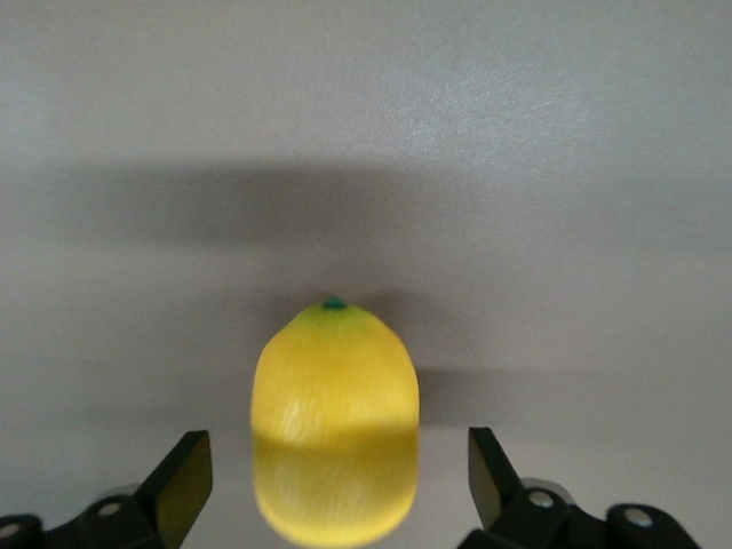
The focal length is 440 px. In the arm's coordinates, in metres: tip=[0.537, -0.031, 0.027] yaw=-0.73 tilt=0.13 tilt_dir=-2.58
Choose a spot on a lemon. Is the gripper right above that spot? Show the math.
Lemon: pixel (335, 424)
Going straight down, the gripper lands at: (339, 437)
Gap right in the picture ≈ 0.003 m
Gap up in the picture ≈ 0.024 m
Picture right, in the arm's axes = (cos(yaw), sin(yaw)) = (cos(-0.73), sin(-0.73)) = (0.745, -0.667)
Picture up, in the arm's axes = (-sin(yaw), cos(yaw)) = (0.667, 0.745)
Move = gap right × picture right + gap up × picture up = 0.003 × (0.745, -0.667) + 0.024 × (0.667, 0.745) = (0.018, 0.016) m
Target = tip + move = (0.537, -0.031) + (0.018, 0.016) = (0.555, -0.015) m
Length of the move = √(0.018² + 0.016²) = 0.024 m
Lined up (within 0.02 m)? 0.024 ≥ 0.02, so no
